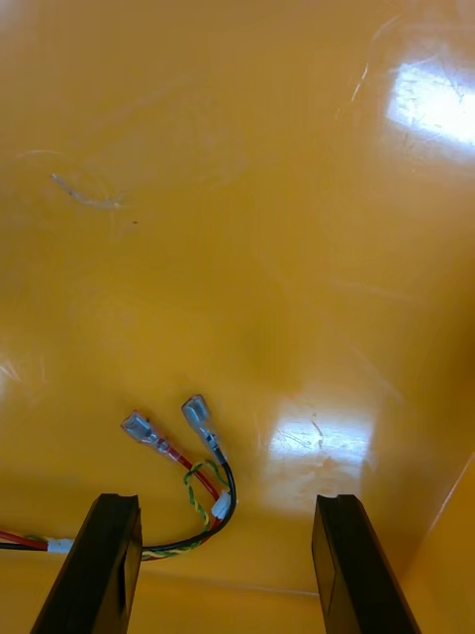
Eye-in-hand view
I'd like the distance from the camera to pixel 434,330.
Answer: 0.119m
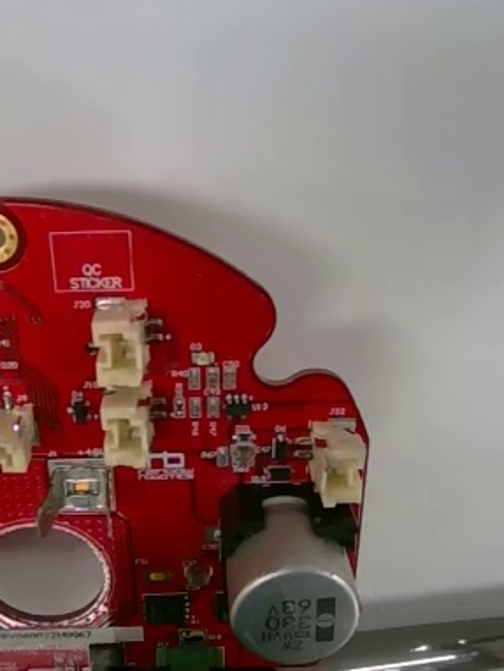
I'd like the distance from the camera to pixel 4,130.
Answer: 0.089m
